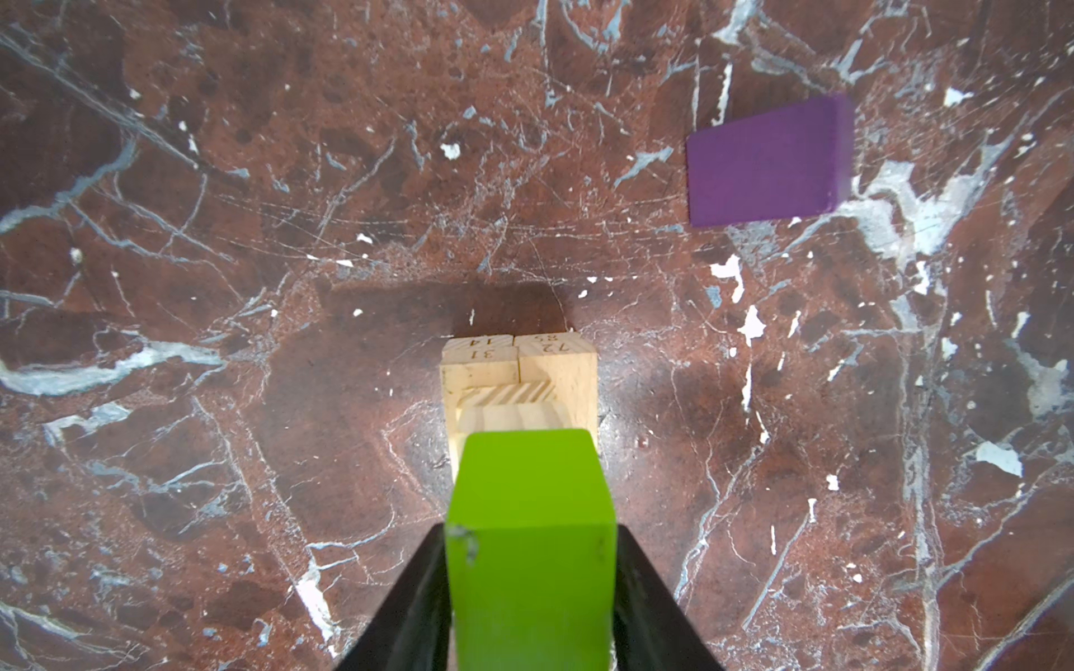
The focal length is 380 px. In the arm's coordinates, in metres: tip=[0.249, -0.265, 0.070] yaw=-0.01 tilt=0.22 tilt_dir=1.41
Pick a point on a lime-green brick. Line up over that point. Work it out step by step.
Lime-green brick: at (531, 513)
Going straight down, the gripper lands at: (531, 552)
Error right in the picture ≈ -0.001 m
Error up in the picture ≈ 0.028 m
Picture right, in the arm's axes = (cos(yaw), sin(yaw)) = (cos(-0.01), sin(-0.01)) = (1.000, -0.010)
Picture up, in the arm's axes = (-sin(yaw), cos(yaw)) = (0.010, 1.000)
Move = error right * picture right + error up * picture up = -0.001 * (1.000, -0.010) + 0.028 * (0.010, 1.000) = (-0.001, 0.028) m
New position = tip + move = (0.249, -0.265) + (-0.001, 0.028) = (0.248, -0.237) m
Length of the move = sqrt((-0.001)^2 + 0.028^2) = 0.028 m
Already lined up (within 0.02 m)? 0.028 >= 0.02, so no
